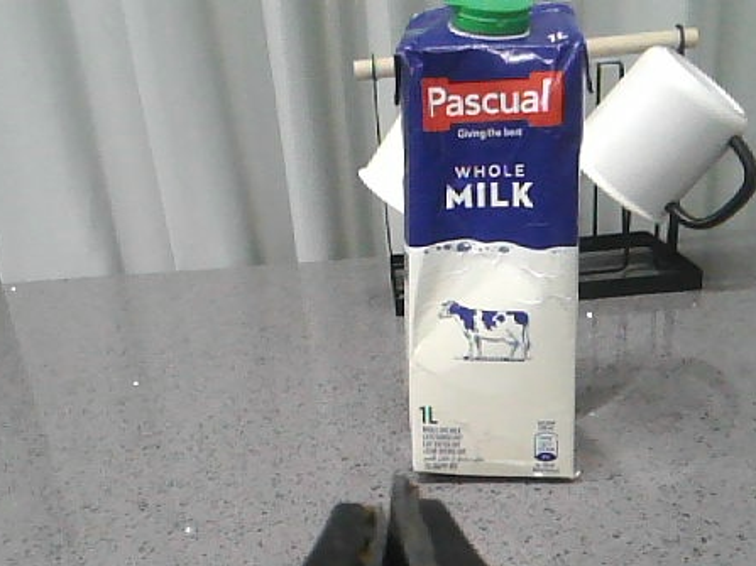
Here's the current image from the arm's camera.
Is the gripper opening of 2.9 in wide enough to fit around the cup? No
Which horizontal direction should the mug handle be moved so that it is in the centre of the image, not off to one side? Left
